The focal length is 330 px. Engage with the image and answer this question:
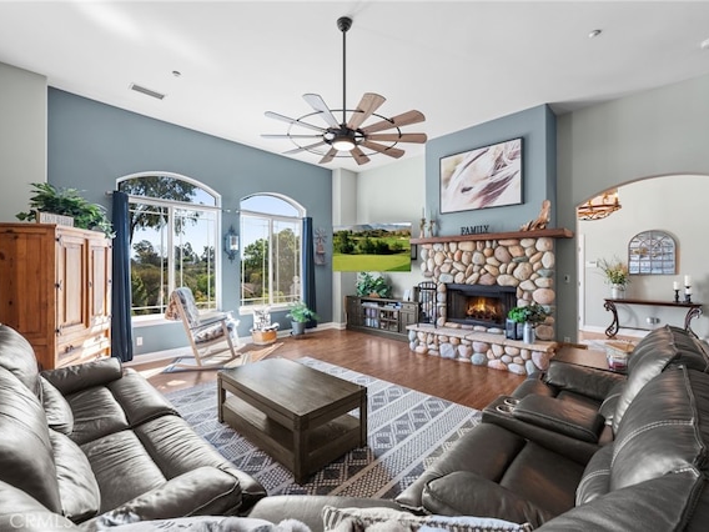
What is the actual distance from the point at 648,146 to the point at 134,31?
17.6 feet

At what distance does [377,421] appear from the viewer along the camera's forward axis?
274 centimetres

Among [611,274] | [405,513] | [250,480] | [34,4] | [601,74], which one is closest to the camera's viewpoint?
[405,513]

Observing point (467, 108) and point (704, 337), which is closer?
point (467, 108)

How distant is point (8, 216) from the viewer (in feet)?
10.3

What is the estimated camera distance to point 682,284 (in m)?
5.80

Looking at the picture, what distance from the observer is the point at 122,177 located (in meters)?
4.09

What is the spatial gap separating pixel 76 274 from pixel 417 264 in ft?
16.1

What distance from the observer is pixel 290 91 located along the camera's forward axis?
3.70m

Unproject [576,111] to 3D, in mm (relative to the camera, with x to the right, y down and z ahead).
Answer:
(2834, -1978, 4301)

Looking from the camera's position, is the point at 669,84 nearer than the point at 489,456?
No

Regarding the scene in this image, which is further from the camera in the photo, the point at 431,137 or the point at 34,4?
the point at 431,137

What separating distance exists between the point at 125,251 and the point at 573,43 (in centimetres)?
522

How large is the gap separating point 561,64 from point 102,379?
4.82m

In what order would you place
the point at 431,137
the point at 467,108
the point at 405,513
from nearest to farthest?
the point at 405,513, the point at 467,108, the point at 431,137

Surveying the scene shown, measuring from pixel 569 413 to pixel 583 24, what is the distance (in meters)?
3.03

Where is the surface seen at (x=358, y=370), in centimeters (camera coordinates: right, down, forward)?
(5, 129, 404)

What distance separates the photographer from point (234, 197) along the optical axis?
519 centimetres

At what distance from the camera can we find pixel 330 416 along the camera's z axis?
2099 mm

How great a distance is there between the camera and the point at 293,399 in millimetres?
2149

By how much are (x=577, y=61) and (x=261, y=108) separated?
3.44 m

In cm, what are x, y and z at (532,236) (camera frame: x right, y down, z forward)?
(218, -36, 411)

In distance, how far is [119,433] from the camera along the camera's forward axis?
5.58ft
